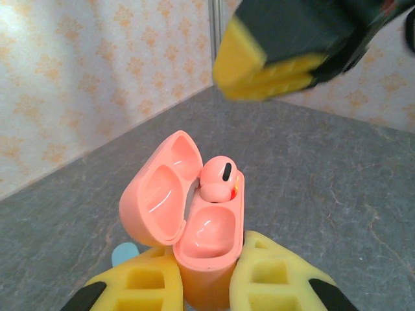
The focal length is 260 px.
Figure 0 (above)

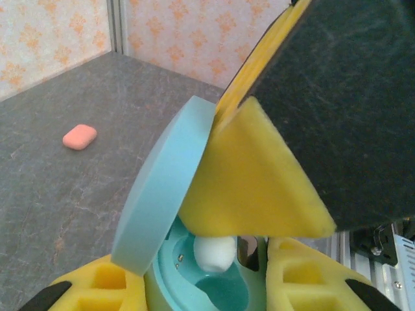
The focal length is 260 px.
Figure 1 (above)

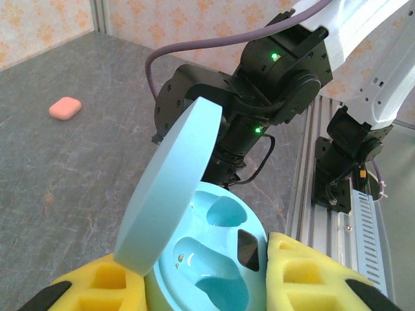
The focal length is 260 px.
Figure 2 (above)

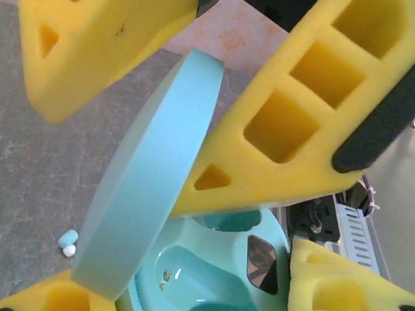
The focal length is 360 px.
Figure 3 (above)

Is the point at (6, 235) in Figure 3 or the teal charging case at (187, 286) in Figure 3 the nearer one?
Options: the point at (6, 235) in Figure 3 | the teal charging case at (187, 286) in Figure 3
the teal charging case at (187, 286) in Figure 3
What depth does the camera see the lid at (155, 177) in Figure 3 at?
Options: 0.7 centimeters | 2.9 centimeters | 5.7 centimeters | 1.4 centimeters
5.7 centimeters
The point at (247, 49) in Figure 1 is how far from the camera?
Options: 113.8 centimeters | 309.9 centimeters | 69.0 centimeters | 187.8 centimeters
69.0 centimeters
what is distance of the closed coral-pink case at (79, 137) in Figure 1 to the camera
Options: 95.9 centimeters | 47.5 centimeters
47.5 centimeters
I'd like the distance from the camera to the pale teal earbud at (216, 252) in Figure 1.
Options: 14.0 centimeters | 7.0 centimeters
7.0 centimeters
